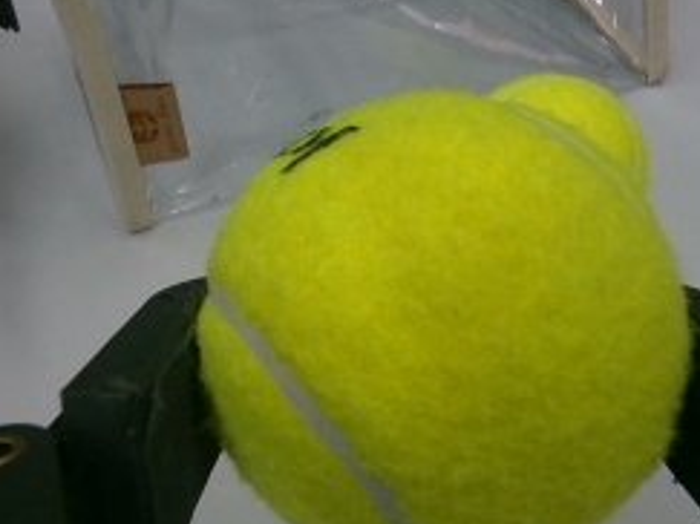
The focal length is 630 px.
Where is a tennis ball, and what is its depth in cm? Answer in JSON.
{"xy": [447, 335], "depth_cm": 6.4}
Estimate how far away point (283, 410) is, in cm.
7.0
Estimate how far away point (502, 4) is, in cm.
32.9
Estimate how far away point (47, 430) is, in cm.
6.6
